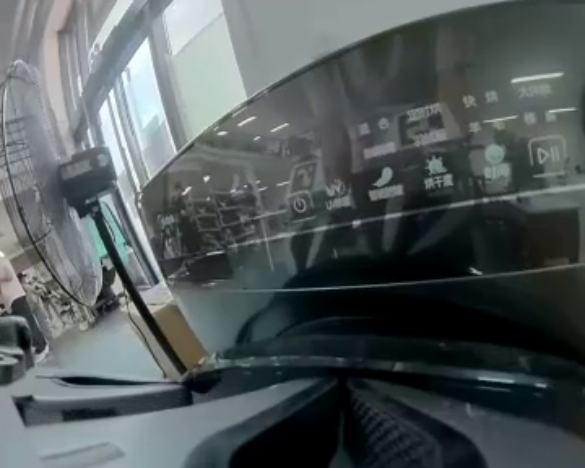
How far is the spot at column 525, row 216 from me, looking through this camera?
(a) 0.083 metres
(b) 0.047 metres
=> a
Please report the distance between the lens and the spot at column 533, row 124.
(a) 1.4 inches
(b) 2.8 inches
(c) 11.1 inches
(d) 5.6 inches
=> b
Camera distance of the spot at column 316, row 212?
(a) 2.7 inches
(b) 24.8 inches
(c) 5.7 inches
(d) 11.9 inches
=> c
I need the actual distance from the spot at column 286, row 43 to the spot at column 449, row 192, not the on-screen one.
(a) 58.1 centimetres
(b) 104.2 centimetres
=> b
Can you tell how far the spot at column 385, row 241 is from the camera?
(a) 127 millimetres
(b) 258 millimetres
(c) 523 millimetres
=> a
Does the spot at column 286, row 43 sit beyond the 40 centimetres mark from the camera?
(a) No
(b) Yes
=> b
